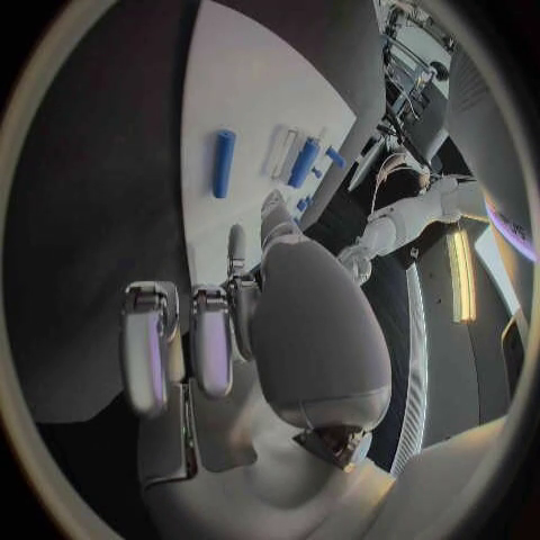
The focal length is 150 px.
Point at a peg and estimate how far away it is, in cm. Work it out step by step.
Position in the image: (224, 163)
Opposite edges: (218, 198), (226, 130)
Size in the image = sqrt((226 - 218)^2 + (198 - 130)^2) = 68 px
True size ≈ 5.0 cm
Distance = focal length * true size / size in the image = 150 * 5.0 / 68 = 11.0 cm
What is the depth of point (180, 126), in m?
0.076
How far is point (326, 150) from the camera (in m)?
0.261
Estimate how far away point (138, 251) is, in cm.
11.1
